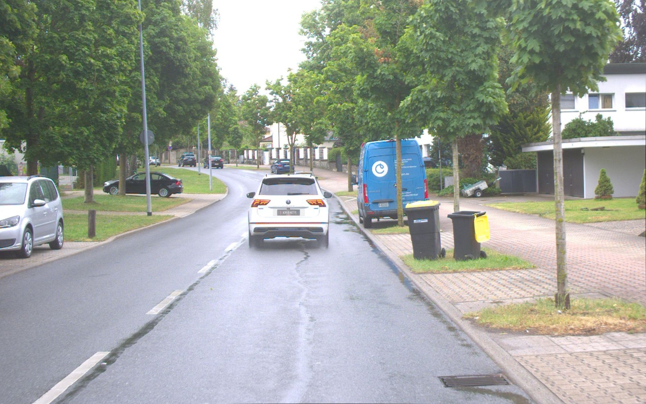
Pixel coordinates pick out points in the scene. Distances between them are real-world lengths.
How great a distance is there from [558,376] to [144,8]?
117 feet

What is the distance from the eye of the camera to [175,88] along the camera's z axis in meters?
52.3

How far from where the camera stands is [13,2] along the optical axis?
1917cm

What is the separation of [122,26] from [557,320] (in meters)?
32.9

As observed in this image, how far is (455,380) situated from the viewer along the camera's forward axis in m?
9.12

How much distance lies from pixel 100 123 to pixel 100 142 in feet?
3.05

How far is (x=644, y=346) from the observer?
10.1 m

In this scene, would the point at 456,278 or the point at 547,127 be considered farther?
the point at 547,127

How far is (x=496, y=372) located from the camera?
9396 millimetres

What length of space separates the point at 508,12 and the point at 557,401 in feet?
17.3

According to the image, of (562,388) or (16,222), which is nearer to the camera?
(562,388)

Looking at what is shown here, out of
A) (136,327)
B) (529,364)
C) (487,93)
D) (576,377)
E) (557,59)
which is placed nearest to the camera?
(576,377)

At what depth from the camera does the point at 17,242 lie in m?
22.2

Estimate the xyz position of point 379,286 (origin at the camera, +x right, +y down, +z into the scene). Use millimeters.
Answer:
(868, 1303, 17120)

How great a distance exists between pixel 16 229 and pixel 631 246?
11.9 meters

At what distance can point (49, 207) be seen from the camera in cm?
2357

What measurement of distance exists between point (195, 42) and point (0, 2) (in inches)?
1274

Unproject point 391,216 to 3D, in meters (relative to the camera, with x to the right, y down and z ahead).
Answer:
(2.10, 0.55, 34.29)

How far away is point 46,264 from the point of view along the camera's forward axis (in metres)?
21.6

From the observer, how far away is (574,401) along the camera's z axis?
25.9ft

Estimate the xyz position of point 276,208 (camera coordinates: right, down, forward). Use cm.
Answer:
(-95, 23, 2490)

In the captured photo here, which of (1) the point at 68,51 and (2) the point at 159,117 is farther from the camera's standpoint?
(2) the point at 159,117

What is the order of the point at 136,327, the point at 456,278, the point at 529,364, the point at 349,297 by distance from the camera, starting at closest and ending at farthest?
the point at 529,364
the point at 136,327
the point at 349,297
the point at 456,278
